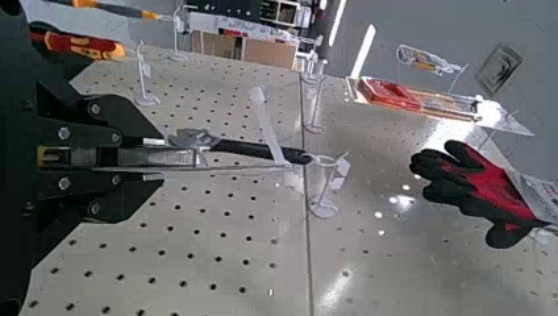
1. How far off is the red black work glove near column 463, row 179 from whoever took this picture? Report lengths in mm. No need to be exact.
about 319 mm
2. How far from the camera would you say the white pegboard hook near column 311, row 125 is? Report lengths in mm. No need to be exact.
about 497 mm
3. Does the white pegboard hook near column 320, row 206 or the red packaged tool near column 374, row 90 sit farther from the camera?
the red packaged tool
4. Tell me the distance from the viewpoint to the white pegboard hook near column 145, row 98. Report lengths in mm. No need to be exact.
about 465 mm
